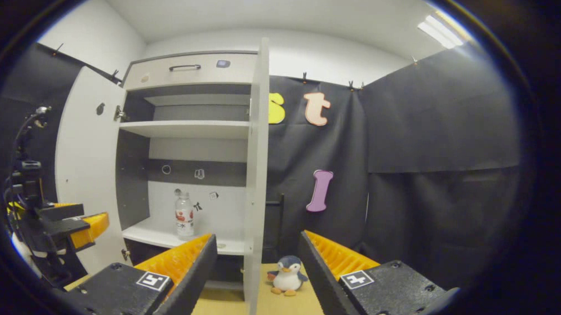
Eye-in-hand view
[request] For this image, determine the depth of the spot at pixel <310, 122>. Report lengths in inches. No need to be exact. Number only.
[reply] 44
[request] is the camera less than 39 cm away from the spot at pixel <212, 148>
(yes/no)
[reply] No.
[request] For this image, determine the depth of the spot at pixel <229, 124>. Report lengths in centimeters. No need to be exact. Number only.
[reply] 50
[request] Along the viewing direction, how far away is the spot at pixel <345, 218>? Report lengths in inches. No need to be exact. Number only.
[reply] 42
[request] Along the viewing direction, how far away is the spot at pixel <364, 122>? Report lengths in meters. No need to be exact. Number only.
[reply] 1.16
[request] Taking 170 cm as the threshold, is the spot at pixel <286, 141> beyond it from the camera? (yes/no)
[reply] No.
